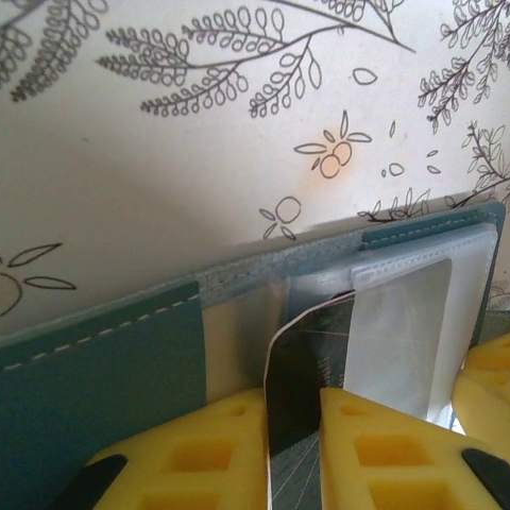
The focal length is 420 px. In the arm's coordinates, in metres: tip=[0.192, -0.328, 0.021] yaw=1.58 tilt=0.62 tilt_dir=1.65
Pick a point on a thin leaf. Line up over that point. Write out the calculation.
Thin leaf: at (41, 282)
Spot straight below the gripper: (293, 407)
Error right in the picture ≈ -0.042 m
Error up in the picture ≈ 0.041 m
Picture right, in the arm's axes = (cos(yaw), sin(yaw)) = (cos(1.58), sin(1.58)) = (-0.009, 1.000)
Picture up, in the arm's axes = (-sin(yaw), cos(yaw)) = (-1.000, -0.009)
Move = error right × picture right + error up × picture up = -0.042 × (-0.009, 1.000) + 0.041 × (-1.000, -0.009) = (-0.041, -0.042) m
New position = tip + move = (0.192, -0.328) + (-0.041, -0.042) = (0.151, -0.370) m
Distance to move = √((-0.041)² + (-0.042)²) = 0.059 m
Lined up already (within 0.02 m)? 0.059 ≥ 0.02, so no
